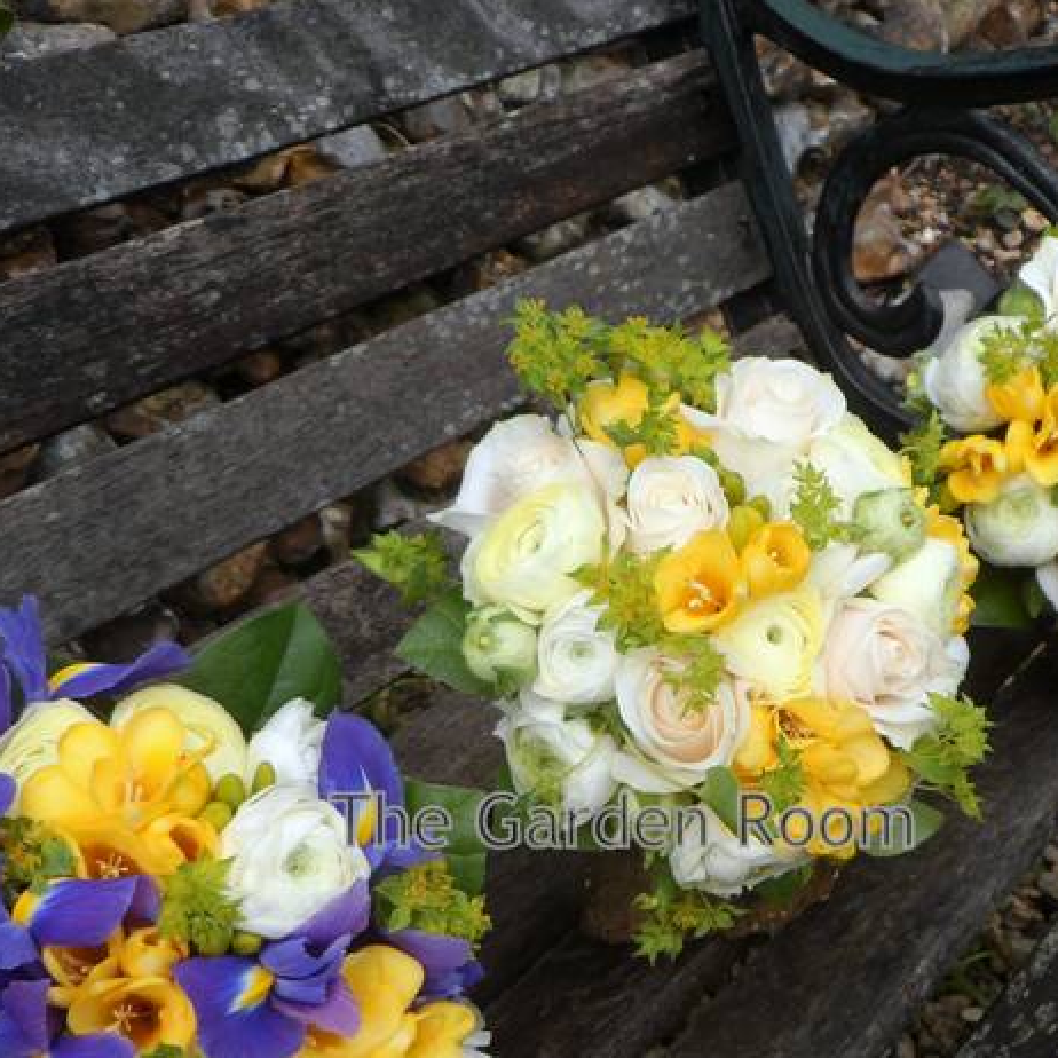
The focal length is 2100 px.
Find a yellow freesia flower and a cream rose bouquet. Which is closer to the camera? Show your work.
Yellow freesia flower: pixel (385, 1047), depth: about 68.1 cm
Cream rose bouquet: pixel (701, 617), depth: about 75.3 cm
Depths: 68.1 < 75.3
Answer: yellow freesia flower
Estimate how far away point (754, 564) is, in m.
0.758
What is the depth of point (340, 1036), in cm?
67.0
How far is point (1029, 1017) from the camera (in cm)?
94.6
